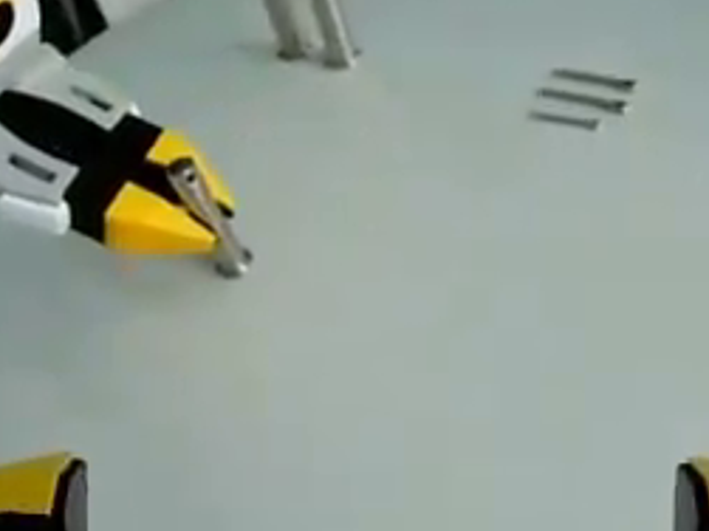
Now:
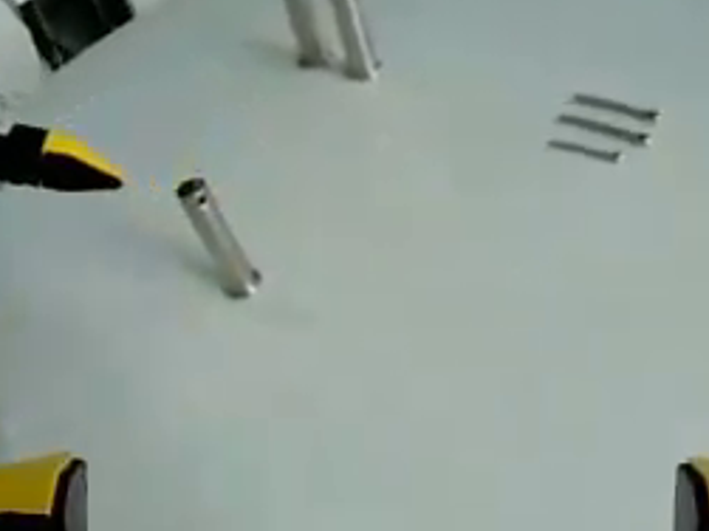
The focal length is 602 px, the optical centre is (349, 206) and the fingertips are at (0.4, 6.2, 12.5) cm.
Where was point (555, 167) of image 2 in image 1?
[536, 140]
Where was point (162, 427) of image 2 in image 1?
[160, 412]
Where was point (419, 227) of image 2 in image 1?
[405, 203]
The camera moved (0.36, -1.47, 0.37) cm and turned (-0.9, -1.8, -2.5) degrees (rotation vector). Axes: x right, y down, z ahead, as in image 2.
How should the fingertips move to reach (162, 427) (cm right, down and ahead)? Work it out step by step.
Same point in image 1: (160, 412)
Lens distortion: too large to triangulate
Depth ≈ 22.7 cm
Right of the camera ≈ -7.7 cm
Down from the camera ≈ 9.1 cm
Offset = (right, down, depth) - fingertips = (-7.7, 9.1, 22.7) - (0.4, 6.2, 12.5) = (-8.1, 2.9, 10.2) cm
Would closing now pinch that exact spot? no
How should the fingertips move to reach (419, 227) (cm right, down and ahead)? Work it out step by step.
Same point in image 1: (405, 203)
Lens distortion: small
With the camera's turn undone = (405, 203) rotated by (0.9, 1.8, 2.5) degrees = (424, 196)
Parallax in y = 196 - 227 = -31 px
Pixels from centre = 196 - 206 = -10 px
Depth = (focal length * move down - pixels from centre * move ahead) / parallax = (602 * (-1.47) - (-10) * 0.37) / (-31) = (-884.94 - (-3.7)) / (-31) = -881.24 / (-31) = 28.4 cm
Right of the camera = (x - centre x) * depth / focal length = (419 - 349) * 28.4 / 602 = 3.3 cm
Down from the camera = (y - centre y) * depth / focal length = (227 - 206) * 28.4 / 602 = 1.0 cm
Offset = (right, down, depth) - fingertips = (3.3, 1.0, 28.4) - (0.4, 6.2, 12.5) = (2.9, -5.2, 15.9) cm
Would closing now pinch that exact spot? no
